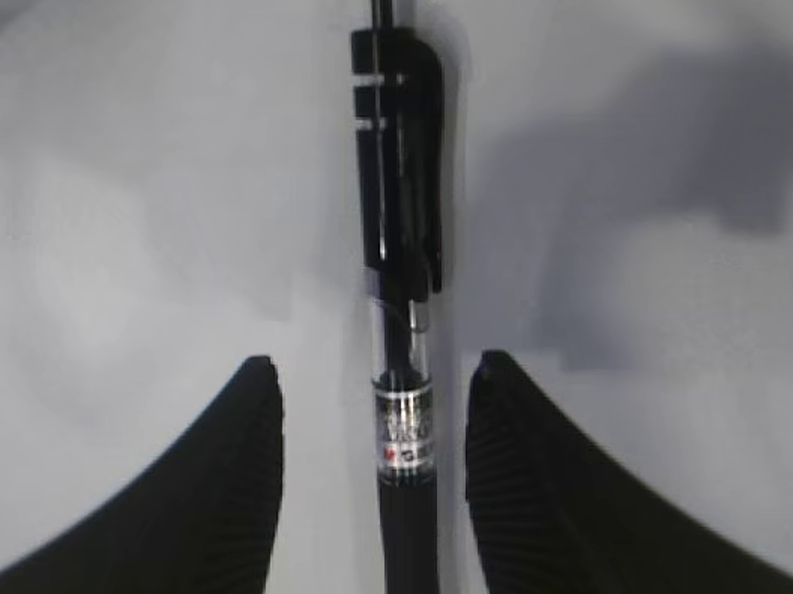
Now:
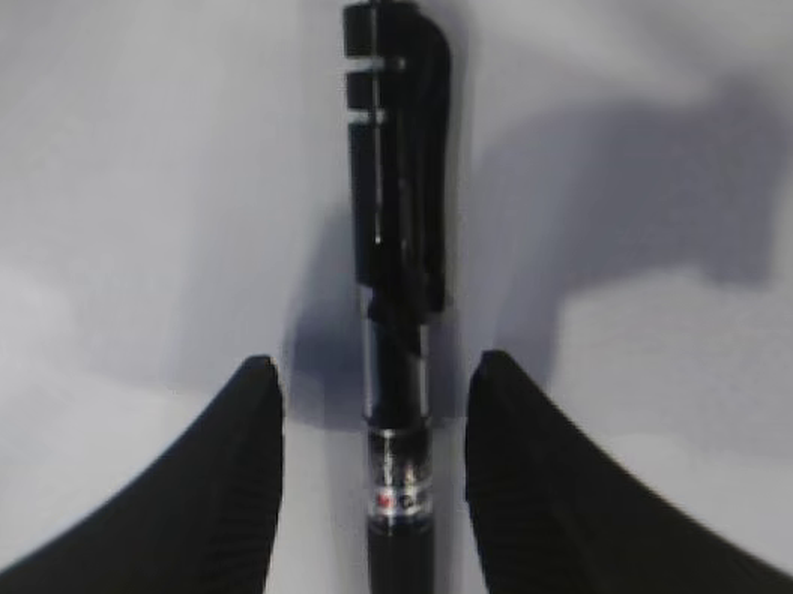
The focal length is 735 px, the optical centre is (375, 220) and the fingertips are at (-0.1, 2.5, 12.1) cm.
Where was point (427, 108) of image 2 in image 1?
[422, 117]
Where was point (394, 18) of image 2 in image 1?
[392, 42]
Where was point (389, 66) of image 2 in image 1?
[389, 82]
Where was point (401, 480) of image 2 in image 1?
[404, 437]
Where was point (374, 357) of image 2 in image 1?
[381, 331]
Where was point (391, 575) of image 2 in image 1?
[396, 518]
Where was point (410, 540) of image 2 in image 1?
[415, 490]
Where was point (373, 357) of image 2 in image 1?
[380, 331]
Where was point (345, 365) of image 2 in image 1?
[359, 332]
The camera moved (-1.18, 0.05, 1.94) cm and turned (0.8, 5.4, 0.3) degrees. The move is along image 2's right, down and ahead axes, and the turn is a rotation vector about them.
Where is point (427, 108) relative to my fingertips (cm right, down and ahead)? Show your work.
Match in image 1: (422, 117)
Lens distortion: small
Corrected for the turn = (422, 117) rotated by (-0.8, -5.4, -0.3) degrees = (352, 128)
Disparity in x = 352 - 427 = -75 px
Pixels from centre = 352 - 375 = -23 px
Depth = (focal length * move right - pixels from centre * move ahead) / disparity = (735 * (-1.18) - (-23) * 1.94) / (-75) = (-867.3 - (-44.62)) / (-75) = -822.68 / (-75) = 11.0 cm
Right of the camera = (x - centre x) * depth / focal length = (427 - 375) * 11.0 / 735 = 0.8 cm
Down from the camera = (y - centre y) * depth / focal length = (108 - 220) * 11.0 / 735 = -1.7 cm
Offset = (right, down, depth) - fingertips = (0.8, -1.7, 11.0) - (-0.1, 2.5, 12.1) = (0.9, -4.2, -1.1) cm
Is that point where the fingertips would close? no
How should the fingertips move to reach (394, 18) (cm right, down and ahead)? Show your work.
Match in image 1: (392, 42)
Lens distortion: small
Corrected for the turn = (392, 42) rotated by (-0.8, -5.4, -0.3) degrees = (322, 53)
Disparity in x = 322 - 394 = -72 px
Pixels from centre = 322 - 375 = -53 px
Depth = (focal length * move right - pixels from centre * move ahead) / disparity = (735 * (-1.18) - (-53) * 1.94) / (-72) = (-867.3 - (-102.82)) / (-72) = -764.48 / (-72) = 10.6 cm
Right of the camera = (x - centre x) * depth / focal length = (394 - 375) * 10.6 / 735 = 0.3 cm
Down from the camera = (y - centre y) * depth / focal length = (18 - 220) * 10.6 / 735 = -2.9 cm
Offset = (right, down, depth) - fingertips = (0.3, -2.9, 10.6) - (-0.1, 2.5, 12.1) = (0.4, -5.4, -1.5) cm
Is that point where the fingertips would close? no
